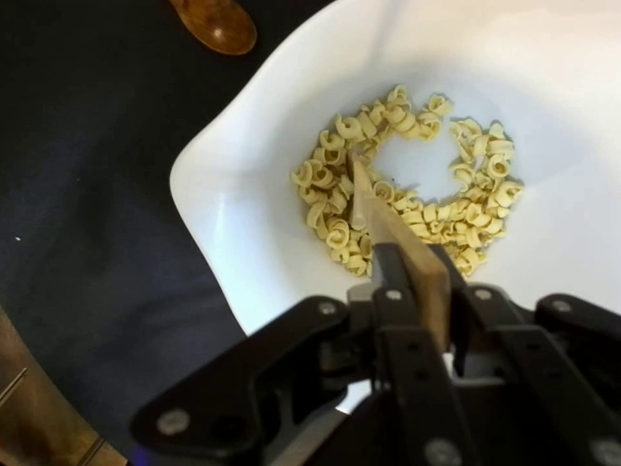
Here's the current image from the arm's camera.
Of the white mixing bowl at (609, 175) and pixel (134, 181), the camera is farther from pixel (134, 181).
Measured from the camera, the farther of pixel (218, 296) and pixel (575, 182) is pixel (218, 296).
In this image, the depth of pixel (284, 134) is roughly 31.0 cm.
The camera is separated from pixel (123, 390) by 49.5 cm.
